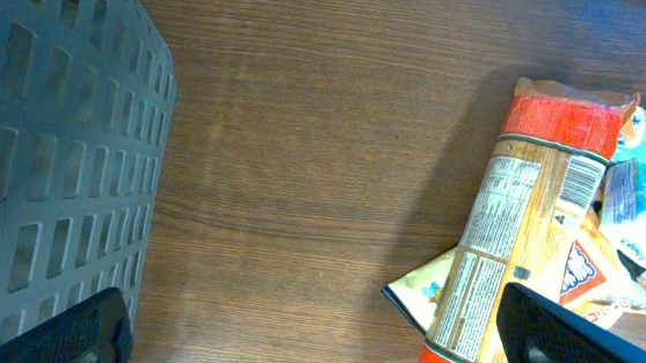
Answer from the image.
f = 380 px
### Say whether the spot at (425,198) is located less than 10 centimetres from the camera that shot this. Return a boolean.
false

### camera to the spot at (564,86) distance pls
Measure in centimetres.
32

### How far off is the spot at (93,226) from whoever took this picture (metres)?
0.22

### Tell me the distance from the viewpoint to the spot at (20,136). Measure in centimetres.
14

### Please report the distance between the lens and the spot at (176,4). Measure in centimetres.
35

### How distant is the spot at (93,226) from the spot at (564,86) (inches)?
15

